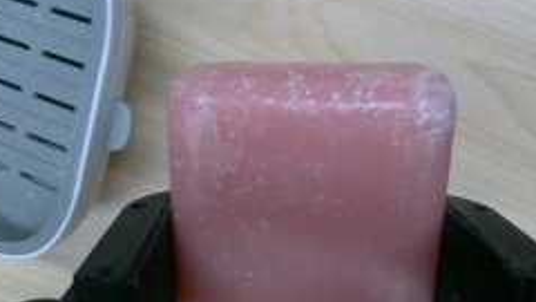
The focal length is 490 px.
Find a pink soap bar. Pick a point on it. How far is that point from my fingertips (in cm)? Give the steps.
Where the fingertips would meet: pixel (298, 227), depth ~ 11.2 cm
Pink soap bar: pixel (311, 144), depth ~ 7.8 cm
Ahead = object depth - fingertip depth = 7.8 - 11.2 = -3.4 cm
Right of the fingertips ~ -0.1 cm
Down from the fingertips ~ -1.5 cm
Total distance = sqrt(ahead**2 + right**2 + down**2) = sqrt((-3.4)**2 + (-0.1)**2 + (-1.5)**2) = 3.7 cm
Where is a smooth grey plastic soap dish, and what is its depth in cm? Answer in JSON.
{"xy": [10, 59], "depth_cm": 19.3}
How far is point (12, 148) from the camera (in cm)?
19.9
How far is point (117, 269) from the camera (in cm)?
7.0
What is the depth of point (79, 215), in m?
0.188
